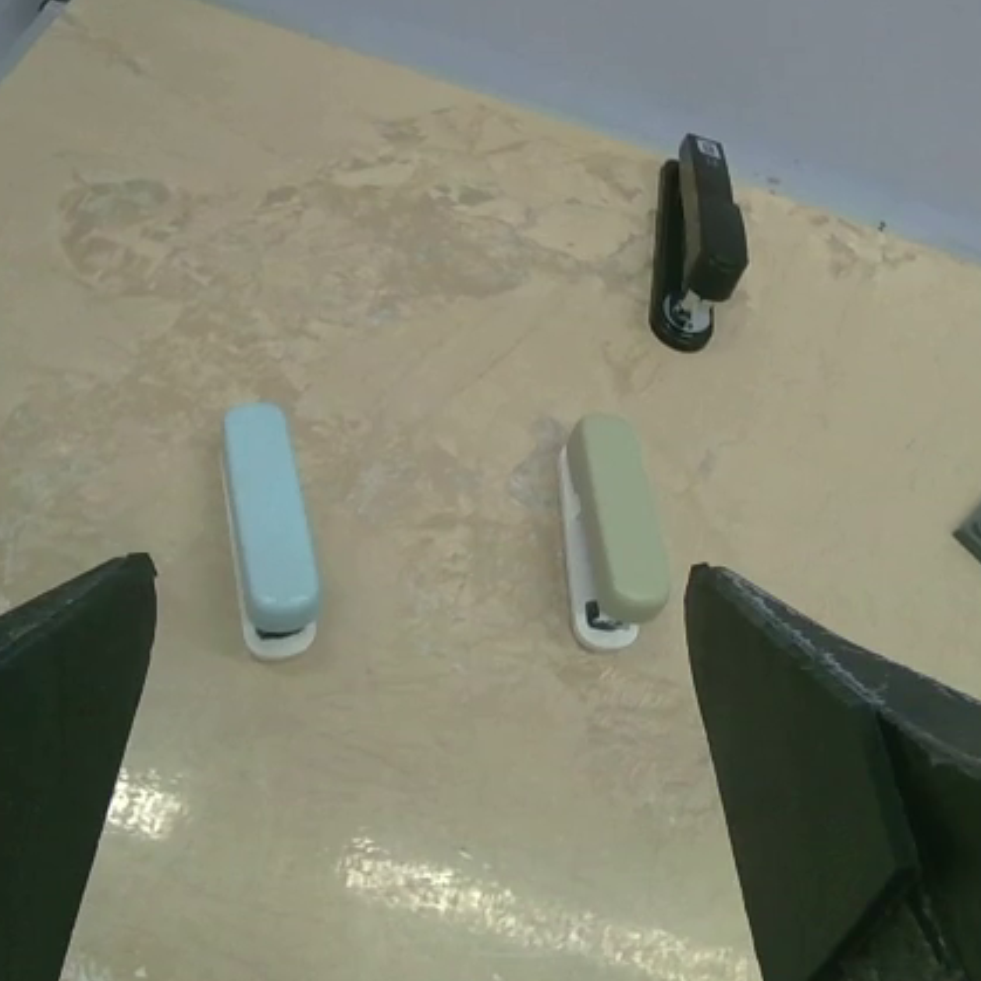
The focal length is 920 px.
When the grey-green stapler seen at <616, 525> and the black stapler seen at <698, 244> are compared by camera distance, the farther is the black stapler.
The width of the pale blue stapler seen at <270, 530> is 0.03 meters.
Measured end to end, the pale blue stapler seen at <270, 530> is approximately 0.11 meters.
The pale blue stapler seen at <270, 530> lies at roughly 0.35 meters from the camera.
